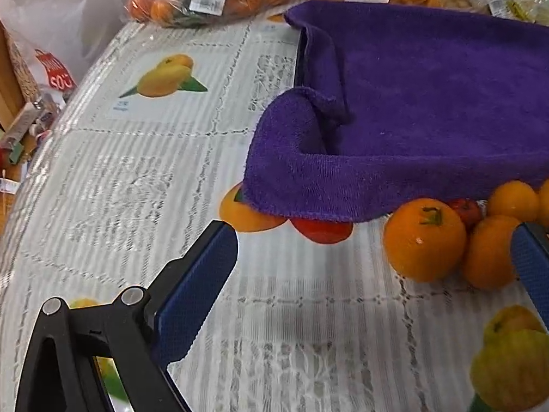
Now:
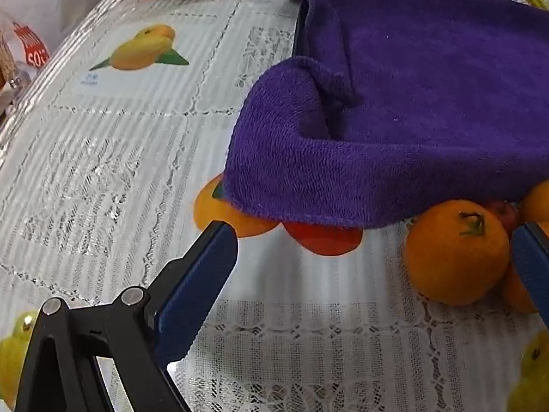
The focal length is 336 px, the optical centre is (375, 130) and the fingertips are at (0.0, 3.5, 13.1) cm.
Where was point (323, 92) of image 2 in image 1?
[320, 114]
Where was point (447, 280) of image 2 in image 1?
[413, 260]
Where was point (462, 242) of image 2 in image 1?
[425, 231]
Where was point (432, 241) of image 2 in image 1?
[401, 230]
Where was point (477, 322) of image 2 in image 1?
[445, 297]
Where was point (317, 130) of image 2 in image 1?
[314, 147]
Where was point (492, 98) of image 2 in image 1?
[470, 109]
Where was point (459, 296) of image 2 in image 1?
[425, 274]
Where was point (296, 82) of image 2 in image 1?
[297, 108]
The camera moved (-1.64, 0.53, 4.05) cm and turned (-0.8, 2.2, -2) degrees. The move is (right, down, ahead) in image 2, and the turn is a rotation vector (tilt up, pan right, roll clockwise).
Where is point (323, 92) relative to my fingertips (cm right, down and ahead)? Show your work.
Match in image 1: (320, 114)
Lens distortion: small
Corrected for the turn = (320, 114) rotated by (0.8, -2.2, 2) degrees = (307, 107)
Shift in x = 307 - 323 = -16 px
Pixels from centre = 307 - 375 = -68 px
Depth = (focal length * move right - pixels from centre * move ahead) / shift = (336 * (-1.64) - (-68) * 4.05) / (-16) = (-551.04 - (-275.4)) / (-16) = -275.64 / (-16) = 17.2 cm
Right of the camera = (x - centre x) * depth / focal length = (323 - 375) * 17.2 / 336 = -2.7 cm
Down from the camera = (y - centre y) * depth / focal length = (92 - 130) * 17.2 / 336 = -1.9 cm
From the fingertips = (right, down, depth) - fingertips = (-2.7, -1.9, 17.2) - (0.0, 3.5, 13.1) = (-2.7, -5.4, 4.1) cm
Between the fingers? no
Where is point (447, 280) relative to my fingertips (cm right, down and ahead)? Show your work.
Match in image 1: (413, 260)
Lens distortion: large, but it mostly cancels out here
Corrected for the turn = (413, 260) rotated by (0.8, -2.2, 2) degrees = (395, 255)
Shift in x = 395 - 447 = -52 px
Pixels from centre = 395 - 375 = 20 px
Depth = (focal length * move right - pixels from centre * move ahead) / shift = (336 * (-1.64) - 20 * 4.05) / (-52) = (-551.04 - 81) / (-52) = -632.04 / (-52) = 12.2 cm
Right of the camera ~ 2.9 cm
Down from the camera ~ 6.0 cm
From the fingertips = (right, down, depth) - fingertips = (2.9, 6.0, 12.2) - (0.0, 3.5, 13.1) = (2.9, 2.5, -0.9) cm
Between the fingers? no
